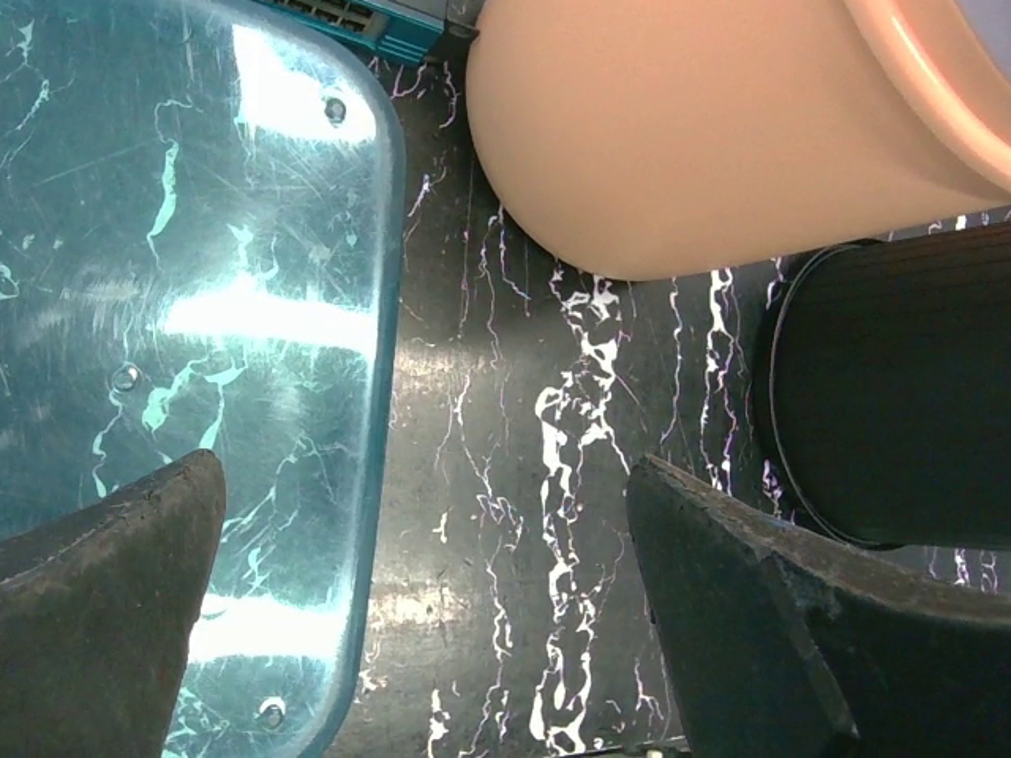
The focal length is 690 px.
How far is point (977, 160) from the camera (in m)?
0.201
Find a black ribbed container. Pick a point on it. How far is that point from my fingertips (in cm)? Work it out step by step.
Where the fingertips would meet: at (424, 467), depth ≈ 14.9 cm
Black ribbed container: at (937, 382), depth ≈ 38.8 cm
Forward = object depth - fingertip depth = 38.8 - 14.9 = 23.9 cm
Right of the fingertips ≈ 29.1 cm
Down from the fingertips ≈ -1.9 cm
Straight-line distance = sqrt(forward^2 + right^2 + down^2) = sqrt(23.9^2 + 29.1^2 + (-1.9)^2) = 37.7 cm
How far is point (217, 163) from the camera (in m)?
0.337
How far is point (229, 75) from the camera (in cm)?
26.1
